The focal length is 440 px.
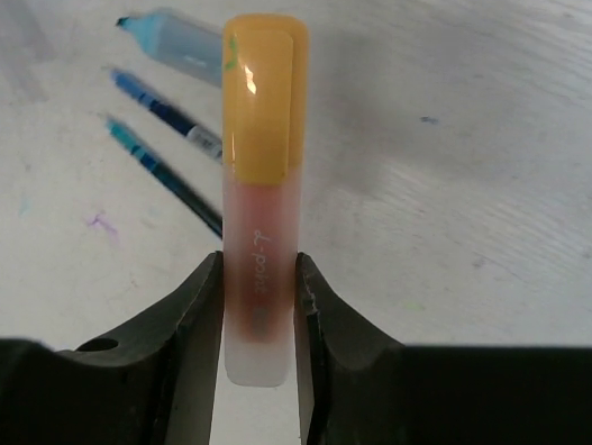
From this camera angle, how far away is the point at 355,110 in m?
0.217

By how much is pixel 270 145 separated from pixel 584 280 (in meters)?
0.179

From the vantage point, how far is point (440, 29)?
0.191 meters

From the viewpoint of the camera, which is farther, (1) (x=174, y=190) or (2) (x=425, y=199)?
(1) (x=174, y=190)

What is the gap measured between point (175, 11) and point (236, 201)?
0.151 m

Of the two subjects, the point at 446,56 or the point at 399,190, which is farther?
the point at 399,190

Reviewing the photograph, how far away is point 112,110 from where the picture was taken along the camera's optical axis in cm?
26.3

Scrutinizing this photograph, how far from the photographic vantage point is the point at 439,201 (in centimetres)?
22.1

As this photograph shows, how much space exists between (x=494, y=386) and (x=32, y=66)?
12.54 inches

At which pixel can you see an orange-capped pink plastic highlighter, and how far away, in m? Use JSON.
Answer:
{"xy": [263, 108], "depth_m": 0.117}

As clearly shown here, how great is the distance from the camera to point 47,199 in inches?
12.22

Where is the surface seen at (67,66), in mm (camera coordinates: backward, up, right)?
(-261, 95, -140)

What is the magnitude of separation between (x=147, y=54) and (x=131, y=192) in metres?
0.093

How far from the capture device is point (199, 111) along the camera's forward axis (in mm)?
244

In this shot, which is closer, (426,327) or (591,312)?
(591,312)

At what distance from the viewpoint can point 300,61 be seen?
4.50 inches

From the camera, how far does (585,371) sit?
34mm

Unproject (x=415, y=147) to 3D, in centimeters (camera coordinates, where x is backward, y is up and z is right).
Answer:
(-21.5, 3.6, 5.8)
